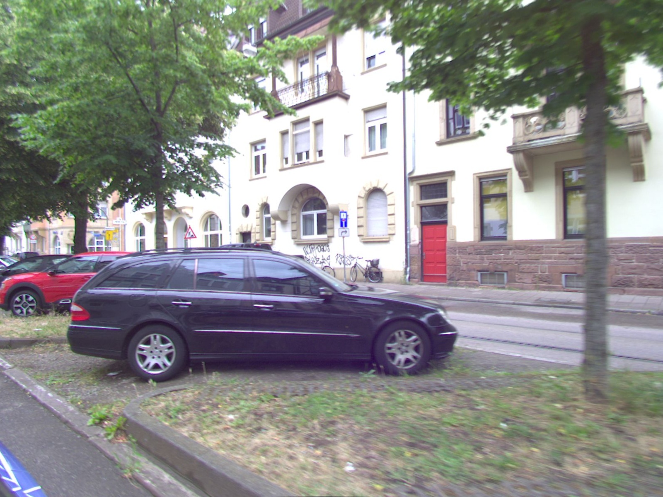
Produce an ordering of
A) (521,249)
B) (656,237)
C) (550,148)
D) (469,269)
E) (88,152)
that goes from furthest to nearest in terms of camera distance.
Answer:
(469,269)
(521,249)
(550,148)
(656,237)
(88,152)

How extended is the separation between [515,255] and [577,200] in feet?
8.19

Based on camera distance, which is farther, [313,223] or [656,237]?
[313,223]

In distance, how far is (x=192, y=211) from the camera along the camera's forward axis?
89.8 ft

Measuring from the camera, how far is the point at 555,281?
1310 cm

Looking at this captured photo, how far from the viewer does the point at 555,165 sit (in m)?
13.2

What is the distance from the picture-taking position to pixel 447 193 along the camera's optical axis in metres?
15.5

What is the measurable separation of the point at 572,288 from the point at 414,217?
6017 millimetres

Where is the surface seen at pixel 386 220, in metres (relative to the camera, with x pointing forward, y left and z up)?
(17.64, -2.33, 1.15)

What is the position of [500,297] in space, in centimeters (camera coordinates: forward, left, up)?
(1231, -500, -140)

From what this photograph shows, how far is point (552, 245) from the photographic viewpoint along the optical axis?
13.2 metres

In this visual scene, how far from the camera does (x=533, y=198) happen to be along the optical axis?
13.6 m

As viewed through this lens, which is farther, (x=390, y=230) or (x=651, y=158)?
(x=390, y=230)

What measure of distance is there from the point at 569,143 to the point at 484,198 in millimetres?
3379

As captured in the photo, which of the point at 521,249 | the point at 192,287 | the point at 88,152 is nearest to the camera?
the point at 192,287

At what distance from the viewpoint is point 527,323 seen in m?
8.23

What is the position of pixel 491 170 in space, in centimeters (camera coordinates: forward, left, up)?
(1450, -560, 266)

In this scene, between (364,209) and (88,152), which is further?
(364,209)

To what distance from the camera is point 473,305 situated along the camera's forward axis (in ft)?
36.5

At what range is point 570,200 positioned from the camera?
13.3 m

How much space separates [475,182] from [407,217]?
2.94 metres

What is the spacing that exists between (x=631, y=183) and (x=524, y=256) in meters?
3.55

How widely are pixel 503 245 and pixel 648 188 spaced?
4.21 m
